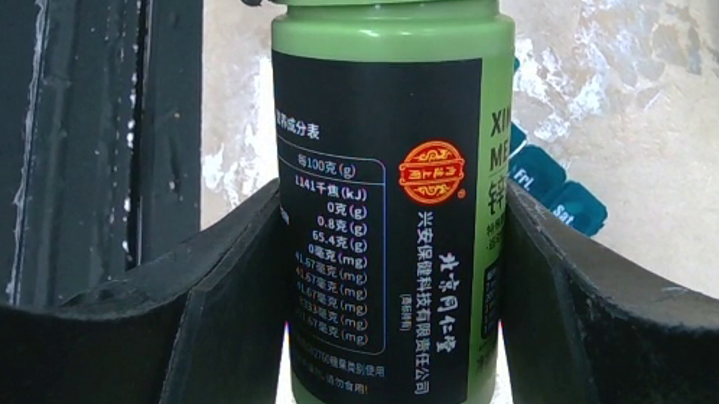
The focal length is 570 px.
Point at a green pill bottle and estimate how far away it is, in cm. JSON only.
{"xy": [393, 38], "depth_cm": 9.5}
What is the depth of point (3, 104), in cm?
34.6
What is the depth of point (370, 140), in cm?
9.9
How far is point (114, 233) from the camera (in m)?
0.32
